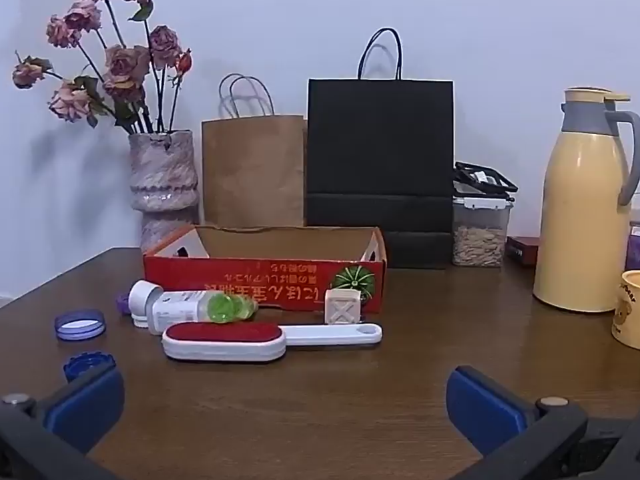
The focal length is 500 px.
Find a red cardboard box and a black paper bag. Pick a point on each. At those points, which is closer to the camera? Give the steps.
Red cardboard box: pixel (287, 269), depth ~ 65.2 cm
Black paper bag: pixel (379, 136), depth ~ 83.2 cm
Compare the depths: 65.2 < 83.2
Answer: red cardboard box
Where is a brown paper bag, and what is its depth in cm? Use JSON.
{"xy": [250, 158], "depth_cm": 92.2}
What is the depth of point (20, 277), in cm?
115.9
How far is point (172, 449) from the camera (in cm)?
36.9
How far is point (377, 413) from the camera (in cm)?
41.7
